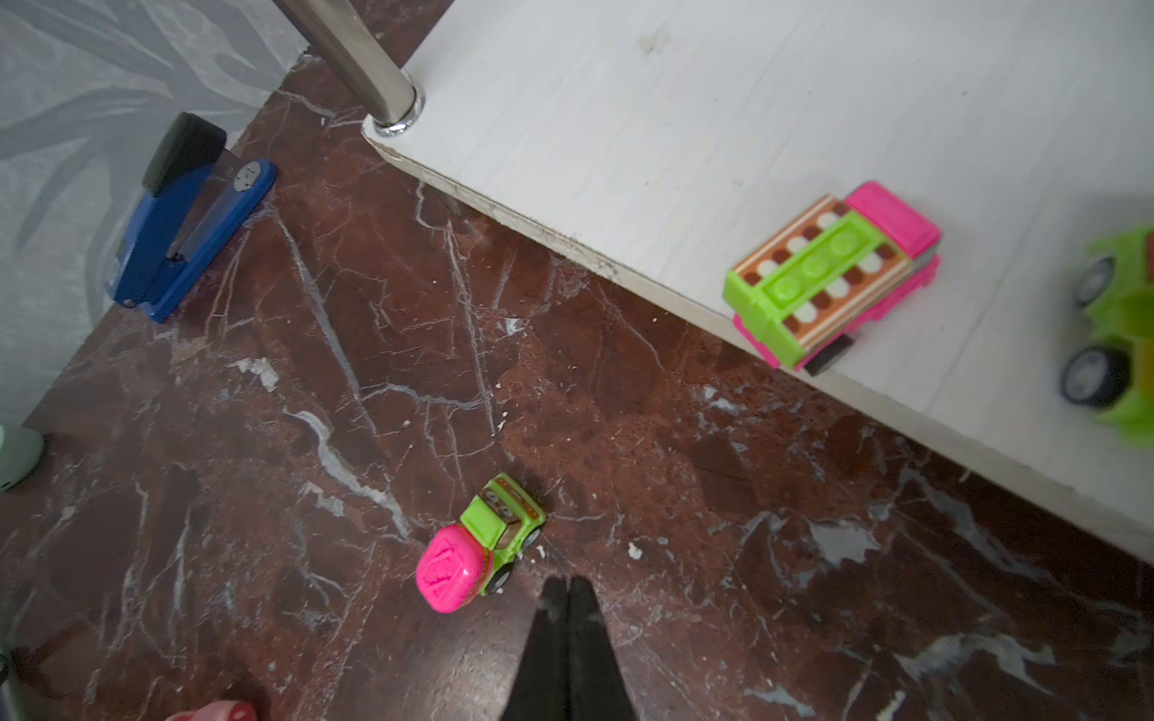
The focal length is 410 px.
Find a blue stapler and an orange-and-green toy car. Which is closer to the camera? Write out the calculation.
Blue stapler: pixel (186, 184), depth ≈ 30.8 cm
Orange-and-green toy car: pixel (470, 554), depth ≈ 16.2 cm
Depths: 16.2 < 30.8
Closer: orange-and-green toy car
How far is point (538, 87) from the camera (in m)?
0.19
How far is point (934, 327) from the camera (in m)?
0.11
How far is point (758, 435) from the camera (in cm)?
17.3
